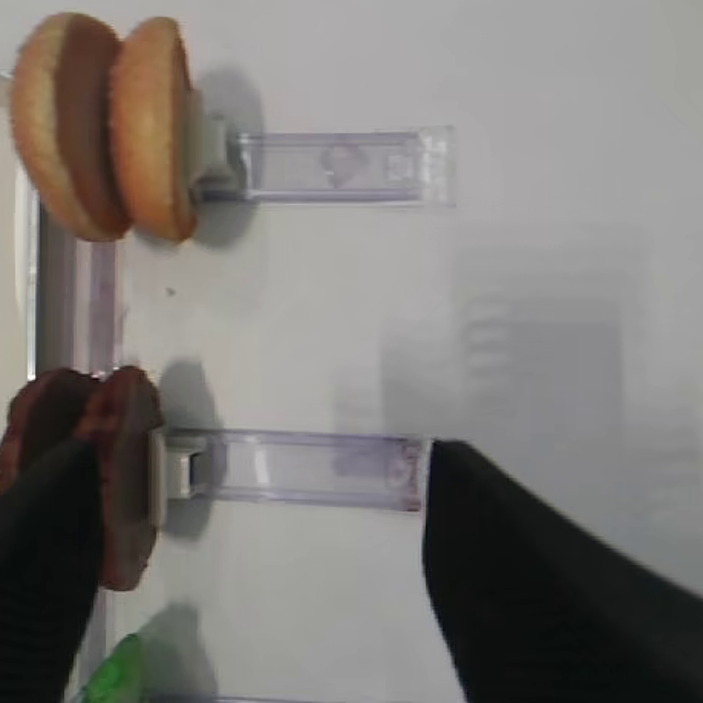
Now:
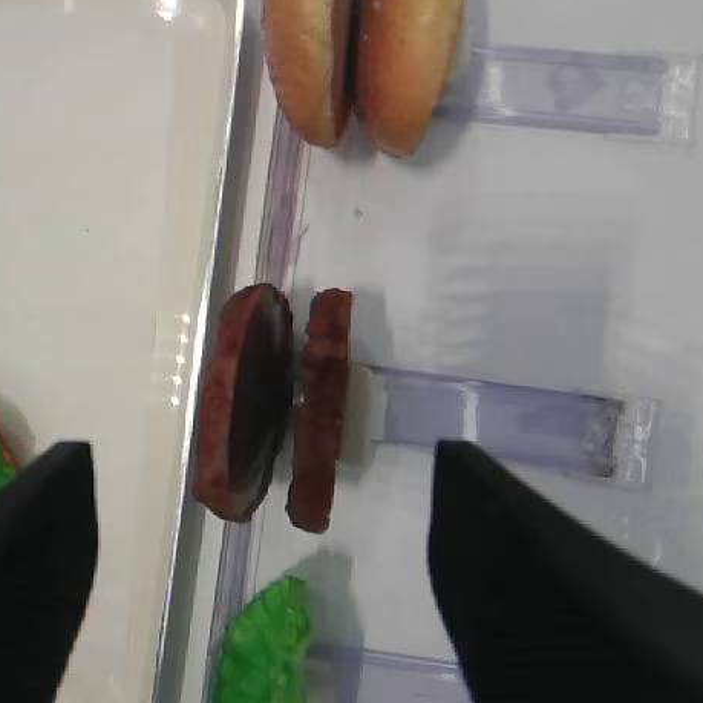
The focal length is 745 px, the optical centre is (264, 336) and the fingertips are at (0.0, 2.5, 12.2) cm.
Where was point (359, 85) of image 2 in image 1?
[118, 189]
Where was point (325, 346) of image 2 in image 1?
[94, 422]
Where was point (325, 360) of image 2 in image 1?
[92, 434]
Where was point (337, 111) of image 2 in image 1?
[98, 213]
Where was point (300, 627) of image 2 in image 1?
[143, 682]
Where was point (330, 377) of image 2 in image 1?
[99, 449]
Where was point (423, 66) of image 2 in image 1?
[151, 172]
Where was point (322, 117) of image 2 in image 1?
[80, 220]
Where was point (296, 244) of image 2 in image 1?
[119, 325]
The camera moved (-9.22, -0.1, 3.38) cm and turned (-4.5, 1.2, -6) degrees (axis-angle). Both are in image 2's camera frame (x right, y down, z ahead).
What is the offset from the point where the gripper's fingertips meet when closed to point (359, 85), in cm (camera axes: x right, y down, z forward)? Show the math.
Same point in image 1: (118, 189)
Lens distortion: small
With the camera's turn undone = (118, 189) rotated by (4.5, -1.2, 6) degrees = (118, 111)
Parallax in x = 118 − 359 = -241 px
Pixels from centre = 118 − 264 = -146 px
Depth = (focal length × move right − pixels from centre × move ahead) / parallax = (745 × (-9.22) − (-146) × 3.38) / (-241) = (-6868.9 − (-493.48)) / (-241) = -6375.42 / (-241) = 26.5 cm
Right of the camera = (x − centre x) × depth / focal length = (359 − 264) × 26.5 / 745 = 3.4 cm
Down from the camera = (y − centre y) × depth / focal length = (85 − 336) × 26.5 / 745 = -8.9 cm
Offset = (right, down, depth) − fingertips = (3.4, -8.9, 26.5) − (0.0, 2.5, 12.2) = (3.4, -11.4, 14.3) cm
Between the fingers? no
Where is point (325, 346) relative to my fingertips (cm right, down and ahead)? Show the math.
Same point in image 1: (94, 422)
Lens distortion: small
With the camera's turn undone = (94, 422) rotated by (4.5, -1.2, 6) degrees = (73, 344)
Parallax in x = 73 − 325 = -252 px
Pixels from centre = 73 − 264 = -191 px
Depth = (focal length × move right − pixels from centre × move ahead) / parallax = (745 × (-9.22) − (-191) × 3.38) / (-252) = (-6868.9 − (-645.58)) / (-252) = -6223.32 / (-252) = 24.7 cm
Right of the camera = (x − centre x) × depth / focal length = (325 − 264) × 24.7 / 745 = 2.0 cm
Down from the camera = (y − centre y) × depth / focal length = (346 − 336) × 24.7 / 745 = 0.3 cm
Offset = (right, down, depth) − fingertips = (2.0, 0.3, 24.7) − (0.0, 2.5, 12.2) = (2.0, -2.2, 12.5) cm
Between the fingers? no
